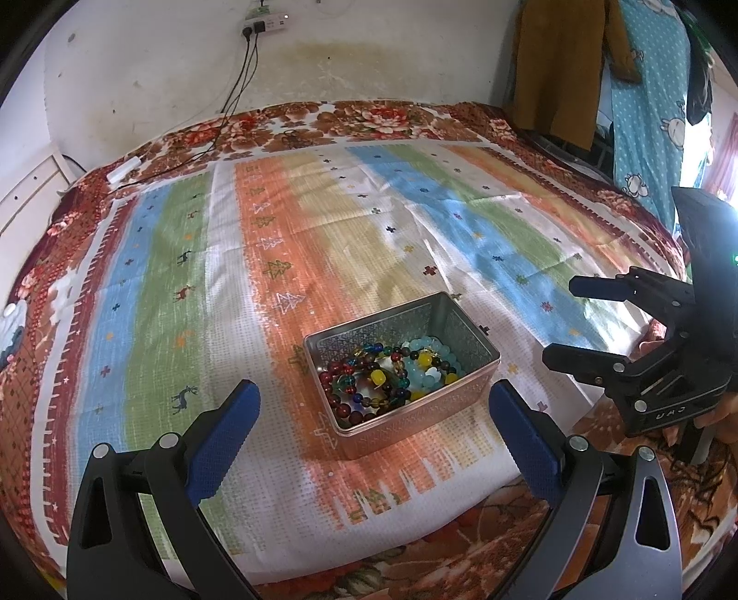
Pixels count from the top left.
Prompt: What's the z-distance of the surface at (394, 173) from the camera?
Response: Approximately 0.616 meters

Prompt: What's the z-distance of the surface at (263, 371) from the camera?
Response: Approximately 0.264 meters

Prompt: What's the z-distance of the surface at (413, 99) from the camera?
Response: Approximately 1.008 meters

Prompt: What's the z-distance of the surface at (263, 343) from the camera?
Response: Approximately 0.287 meters

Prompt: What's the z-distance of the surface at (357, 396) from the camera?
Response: Approximately 0.250 meters

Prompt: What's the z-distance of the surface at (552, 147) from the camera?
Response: Approximately 0.930 meters

